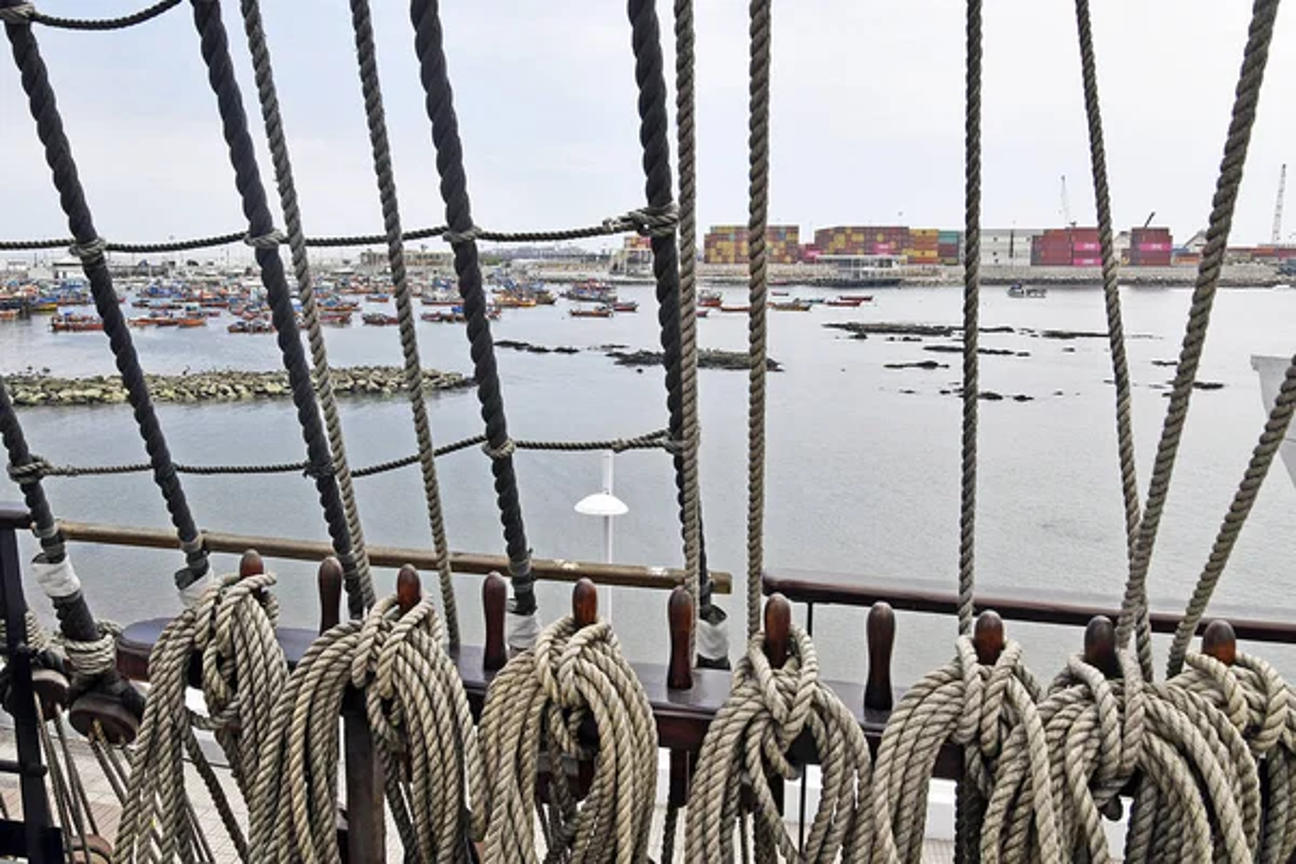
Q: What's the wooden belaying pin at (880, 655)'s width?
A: 0.04m
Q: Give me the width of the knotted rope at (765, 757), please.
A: 0.32m
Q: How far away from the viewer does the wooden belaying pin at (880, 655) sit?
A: 2.38m
